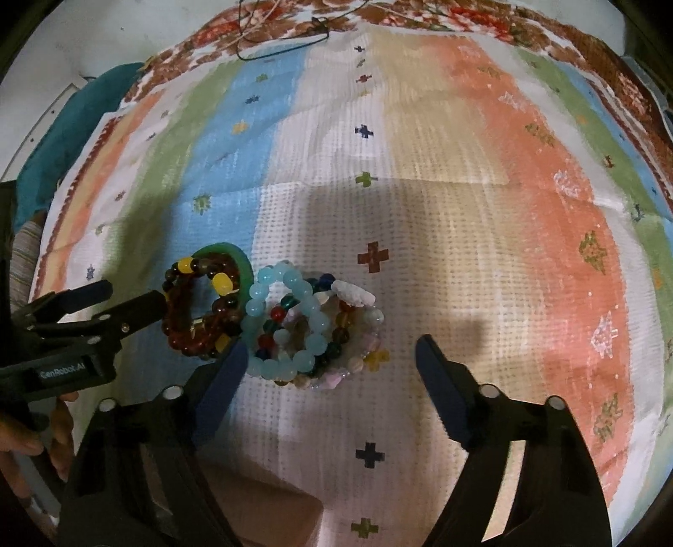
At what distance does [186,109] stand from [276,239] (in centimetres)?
33.0

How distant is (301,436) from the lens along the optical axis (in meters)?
0.127

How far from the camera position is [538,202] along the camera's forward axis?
0.495 feet

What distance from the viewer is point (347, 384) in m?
0.133

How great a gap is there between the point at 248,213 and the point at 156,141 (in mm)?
267

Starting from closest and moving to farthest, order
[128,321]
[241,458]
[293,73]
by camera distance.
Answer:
[128,321] < [241,458] < [293,73]

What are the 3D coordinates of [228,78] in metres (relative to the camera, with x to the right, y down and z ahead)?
(-0.179, -0.327, 0.310)

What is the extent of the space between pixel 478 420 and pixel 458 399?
0.011 meters

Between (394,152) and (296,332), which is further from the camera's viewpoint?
(394,152)

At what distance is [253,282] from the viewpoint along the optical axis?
0.167 metres

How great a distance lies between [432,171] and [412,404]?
0.516ft

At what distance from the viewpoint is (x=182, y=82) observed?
35.9 cm

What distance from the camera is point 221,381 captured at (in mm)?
81

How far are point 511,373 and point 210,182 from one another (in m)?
0.275

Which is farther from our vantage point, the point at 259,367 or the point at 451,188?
the point at 451,188

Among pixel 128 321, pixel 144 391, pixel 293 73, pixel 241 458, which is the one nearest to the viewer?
pixel 128 321

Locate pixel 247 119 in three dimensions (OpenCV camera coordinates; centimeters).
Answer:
(-10.0, -17.6, 24.3)

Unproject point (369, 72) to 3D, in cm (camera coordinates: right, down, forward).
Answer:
(4.0, -24.4, 24.0)

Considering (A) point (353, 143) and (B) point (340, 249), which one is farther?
(A) point (353, 143)

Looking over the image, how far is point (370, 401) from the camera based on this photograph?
0.128 meters

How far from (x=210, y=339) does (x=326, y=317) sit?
0.253 ft

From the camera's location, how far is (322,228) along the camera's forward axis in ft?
0.557

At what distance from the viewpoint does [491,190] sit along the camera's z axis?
160mm
